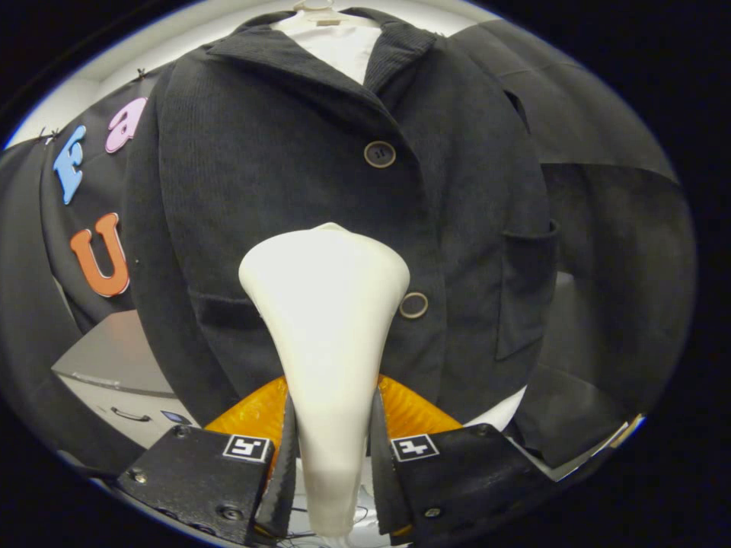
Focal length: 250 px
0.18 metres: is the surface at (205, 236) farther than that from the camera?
no
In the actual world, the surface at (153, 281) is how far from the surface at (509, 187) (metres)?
0.32 metres
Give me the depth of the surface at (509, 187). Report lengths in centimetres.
19 centimetres
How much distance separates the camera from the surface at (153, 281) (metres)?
0.13 metres
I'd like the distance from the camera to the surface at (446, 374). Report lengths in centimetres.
21 centimetres
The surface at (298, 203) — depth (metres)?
0.15 metres
